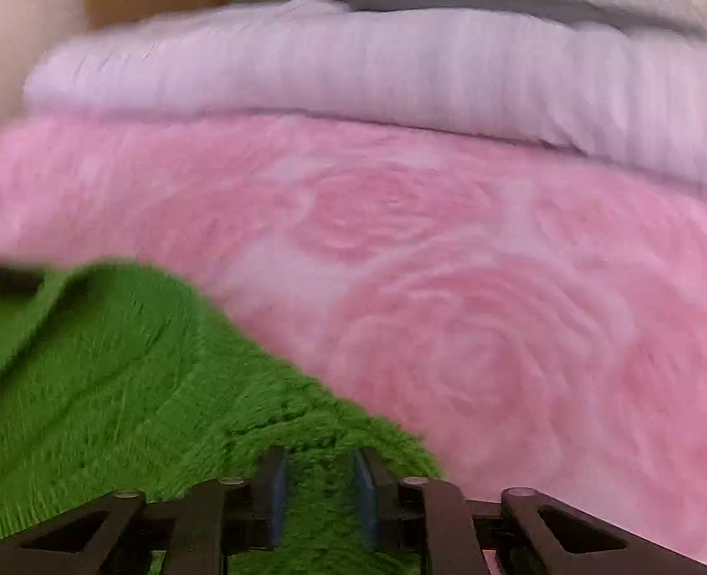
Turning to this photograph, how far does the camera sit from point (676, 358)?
0.517ft

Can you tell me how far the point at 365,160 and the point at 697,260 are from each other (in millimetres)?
226

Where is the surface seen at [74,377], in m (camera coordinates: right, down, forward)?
(-0.111, 0.033, 0.165)

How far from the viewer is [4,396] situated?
161 mm

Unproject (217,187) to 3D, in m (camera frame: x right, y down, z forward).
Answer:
(-0.097, -0.074, 0.334)

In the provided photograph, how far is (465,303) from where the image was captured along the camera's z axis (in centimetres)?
19.8

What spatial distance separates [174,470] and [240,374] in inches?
1.55

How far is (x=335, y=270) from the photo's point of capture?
0.230m

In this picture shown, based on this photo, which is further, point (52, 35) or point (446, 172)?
point (52, 35)

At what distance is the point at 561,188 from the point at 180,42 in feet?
1.524

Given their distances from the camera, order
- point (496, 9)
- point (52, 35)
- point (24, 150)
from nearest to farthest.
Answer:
point (496, 9) < point (24, 150) < point (52, 35)

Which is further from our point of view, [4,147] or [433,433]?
[4,147]

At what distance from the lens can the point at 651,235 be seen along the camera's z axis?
22.6 centimetres

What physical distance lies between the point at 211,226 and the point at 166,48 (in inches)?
14.76

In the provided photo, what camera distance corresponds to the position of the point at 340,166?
0.330 meters

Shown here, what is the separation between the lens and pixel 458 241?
9.34 inches

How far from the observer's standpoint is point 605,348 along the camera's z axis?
6.60 inches

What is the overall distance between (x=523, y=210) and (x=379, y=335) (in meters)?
0.126

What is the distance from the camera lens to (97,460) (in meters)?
0.137

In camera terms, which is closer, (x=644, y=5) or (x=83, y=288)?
(x=83, y=288)

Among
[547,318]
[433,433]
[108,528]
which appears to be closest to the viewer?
[108,528]

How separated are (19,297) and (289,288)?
0.166 metres

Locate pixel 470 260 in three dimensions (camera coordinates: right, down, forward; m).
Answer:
(0.055, -0.014, 0.224)
